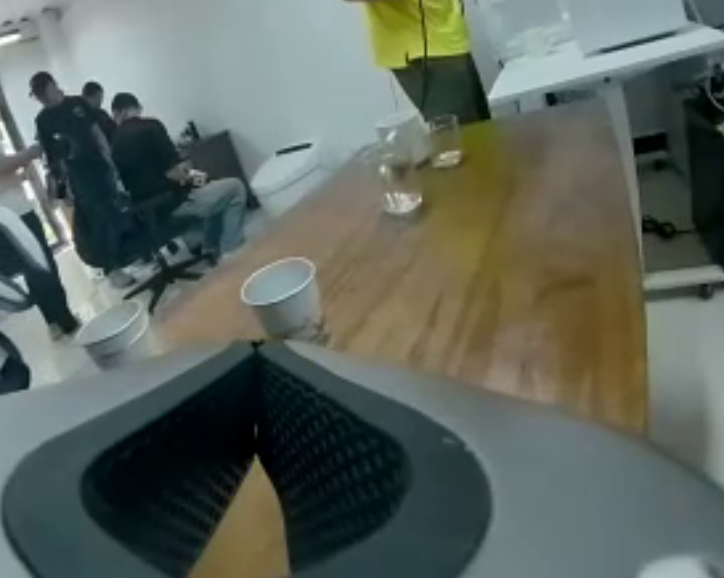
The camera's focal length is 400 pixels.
**does the camera sit more than 200 centimeters from the spot at [428, 27]
Answer yes or no.**
no

**which one is more distant the spot at [356, 245] or the spot at [494, 88]**
the spot at [494, 88]

**Estimate the true distance between the spot at [494, 88] and the spot at [64, 78]. Use centimeters.**
approximately 502.4 centimeters

